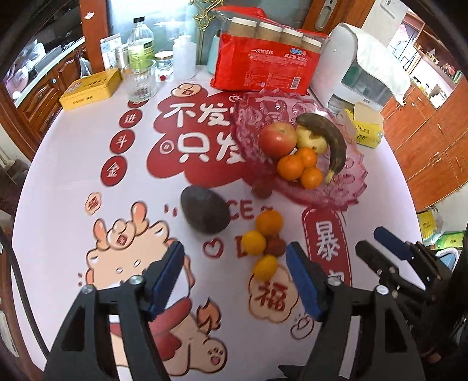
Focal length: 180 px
Operator: Which one is farther, camera-wise: the red apple or the white appliance?
Robot: white appliance
Operator: I'm about to grab the avocado. How wide is it (millimetres)? Digits only.
Robot: 71
Operator: Estimate the distance that separates the avocado at (205,210) and the white appliance at (350,83). Measure in millimetres. Digits only.
Robot: 496
